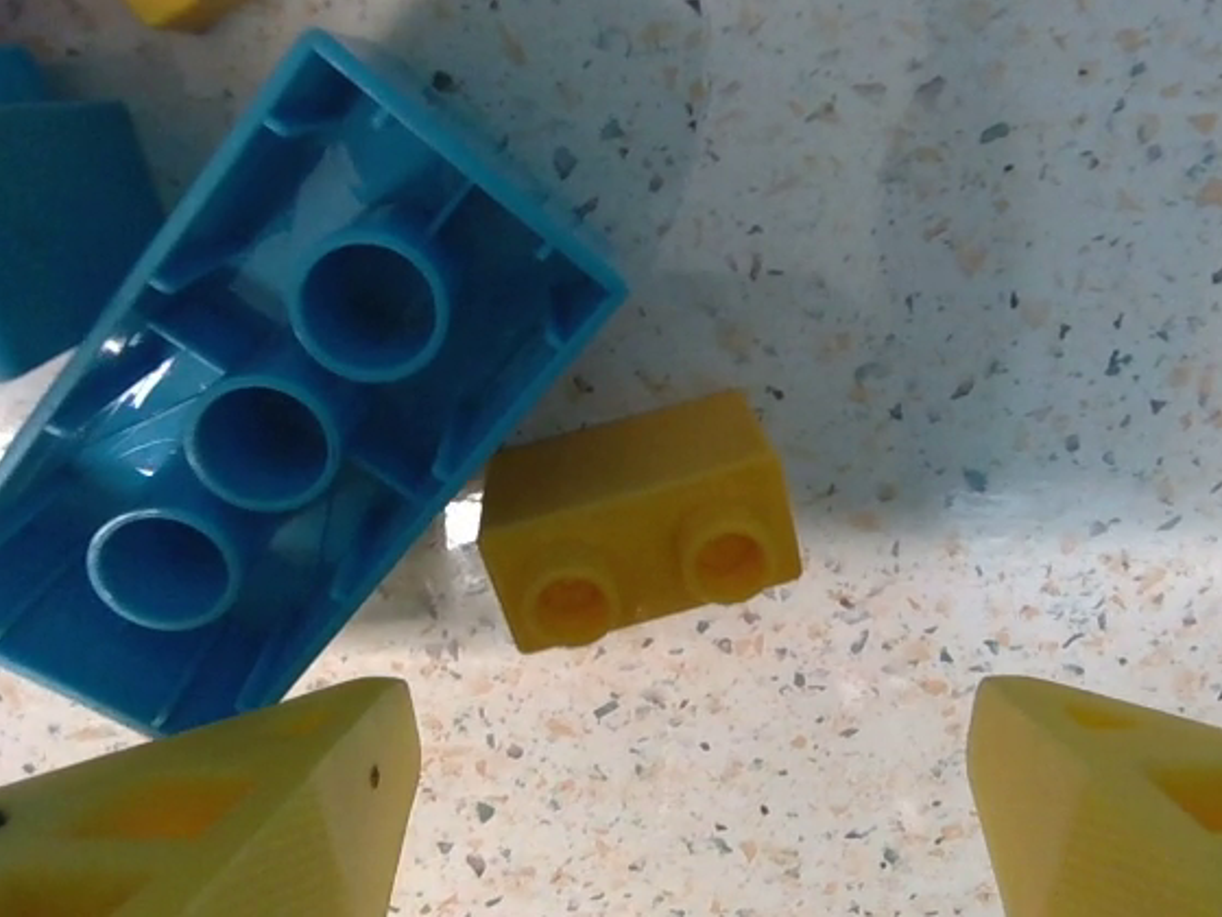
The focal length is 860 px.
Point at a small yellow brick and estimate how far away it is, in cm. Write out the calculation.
Pixel: (640, 546)
Opposite edges: (484, 562), (784, 483)
Apparent size = sqrt((784 - 484)**2 + (562 - 483)**2) = 310 px
True size ~ 3.1 cm
Distance = focal length * true size / apparent size = 860 * 3.1 / 310 = 8.6 cm
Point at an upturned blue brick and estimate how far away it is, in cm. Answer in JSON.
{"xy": [273, 437], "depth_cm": 8.0}
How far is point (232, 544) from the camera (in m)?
0.078
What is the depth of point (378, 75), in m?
0.065
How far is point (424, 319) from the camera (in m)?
0.082
